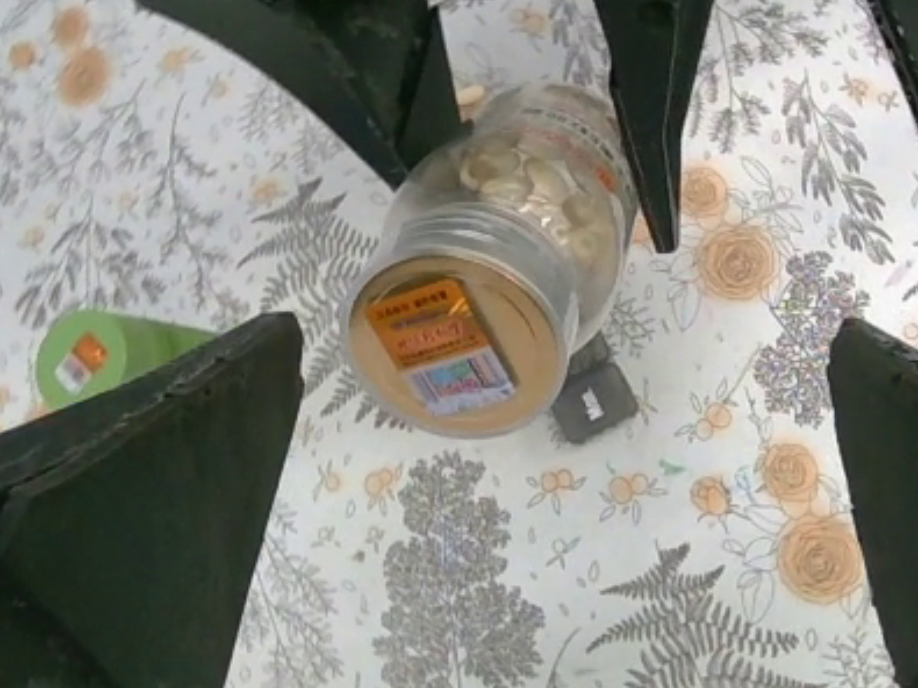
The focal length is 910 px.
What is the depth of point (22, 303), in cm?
55.7
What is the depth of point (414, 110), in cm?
23.0
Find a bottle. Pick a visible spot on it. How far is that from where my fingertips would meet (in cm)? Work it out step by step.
Where the fingertips would meet: pixel (558, 342), depth ≈ 14.9 cm
Bottle: pixel (486, 284), depth ≈ 15.1 cm
Forward = object depth − fingertip depth = 15.1 − 14.9 = 0.2 cm
Right of the fingertips ≈ -1.2 cm
Down from the fingertips ≈ -0.9 cm
Total distance = √(forward² + right² + down²) = √(0.2² + (-1.2)² + (-0.9)²) = 1.5 cm
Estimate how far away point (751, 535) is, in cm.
43.4
